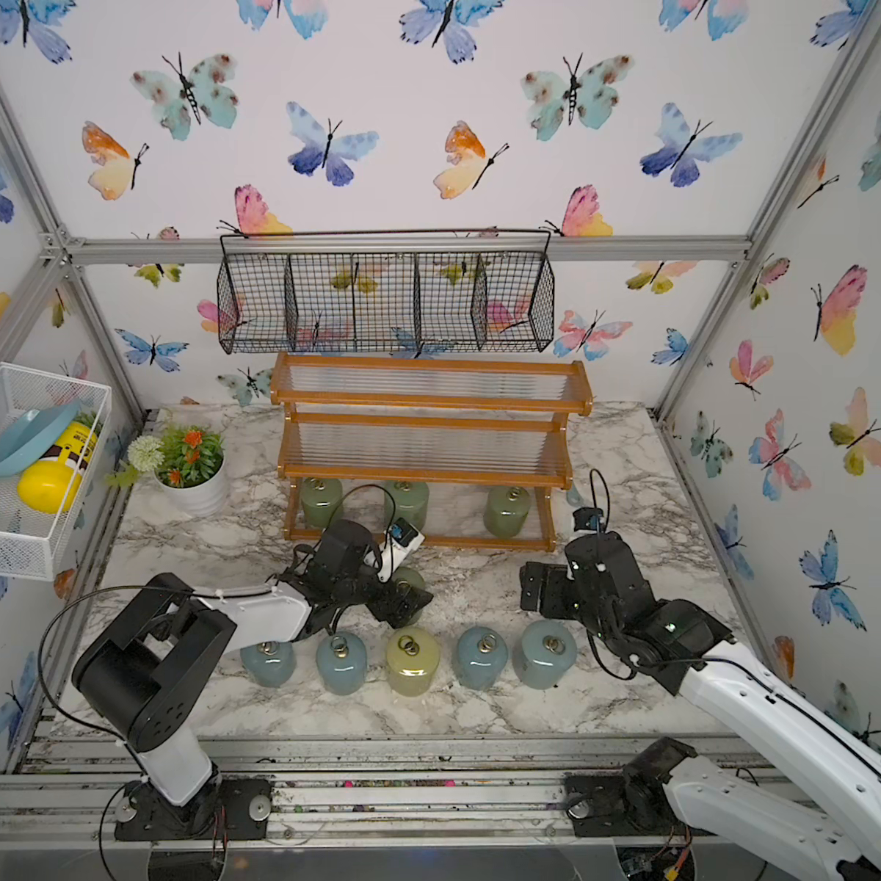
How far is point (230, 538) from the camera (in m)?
1.037
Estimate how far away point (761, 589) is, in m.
1.006
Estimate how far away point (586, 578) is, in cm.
60.8
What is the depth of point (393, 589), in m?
0.801
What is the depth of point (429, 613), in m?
0.938
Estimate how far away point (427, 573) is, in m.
0.988
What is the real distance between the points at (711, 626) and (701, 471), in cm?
70.6
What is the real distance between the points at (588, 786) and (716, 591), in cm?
42.7
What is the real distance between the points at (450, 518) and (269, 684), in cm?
43.8
